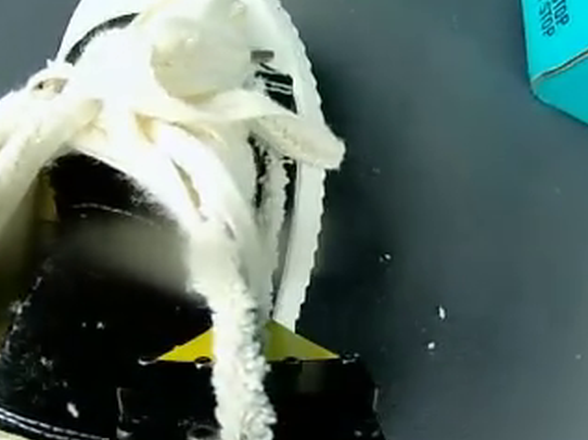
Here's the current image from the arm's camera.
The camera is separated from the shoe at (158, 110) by 77mm.
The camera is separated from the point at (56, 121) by 75mm.
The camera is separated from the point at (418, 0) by 164mm.
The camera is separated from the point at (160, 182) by 77mm.
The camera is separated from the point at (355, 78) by 160mm.
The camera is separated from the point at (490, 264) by 162mm.
